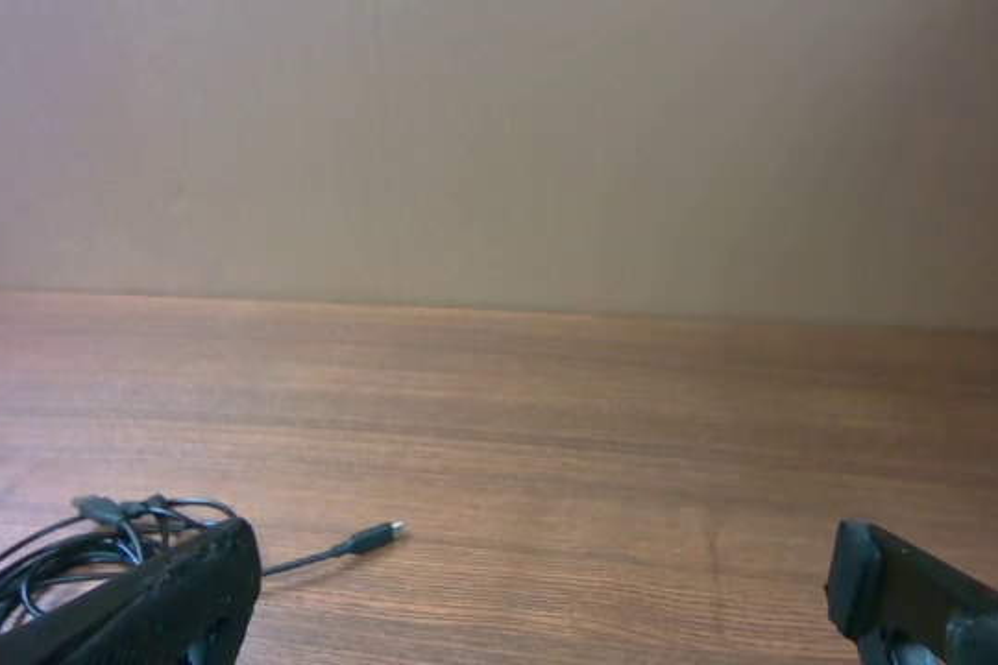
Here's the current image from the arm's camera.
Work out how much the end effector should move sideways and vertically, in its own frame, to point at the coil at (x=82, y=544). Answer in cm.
Move 25.7 centimeters left and 16.7 centimeters down.
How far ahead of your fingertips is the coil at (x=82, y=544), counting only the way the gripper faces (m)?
About 0.170 meters.
